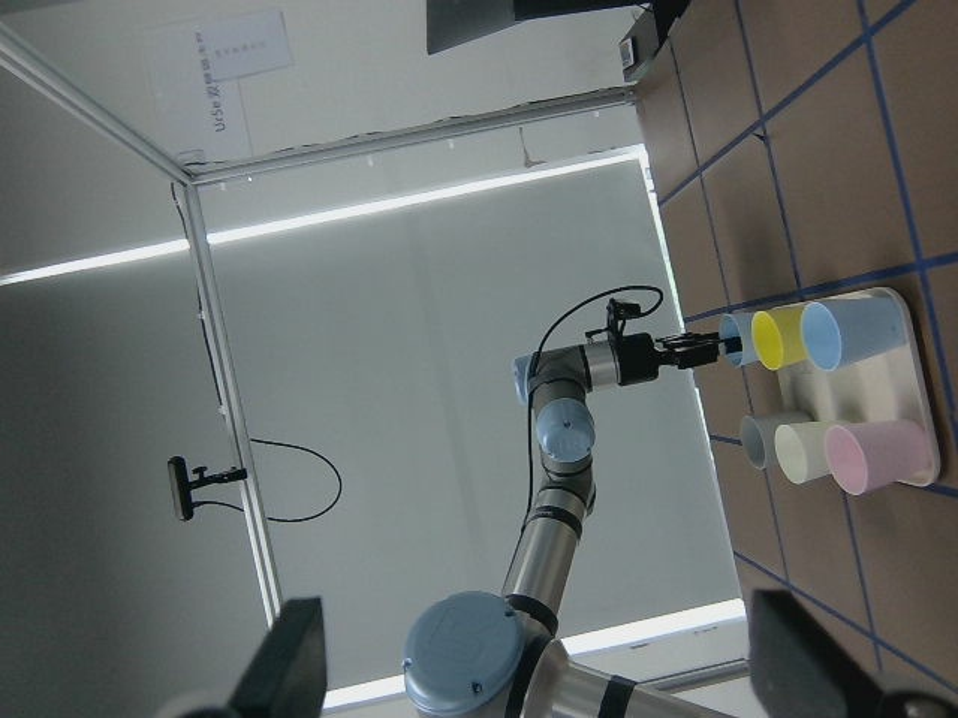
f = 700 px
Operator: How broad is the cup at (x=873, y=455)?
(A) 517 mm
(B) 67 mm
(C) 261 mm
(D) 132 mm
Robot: B
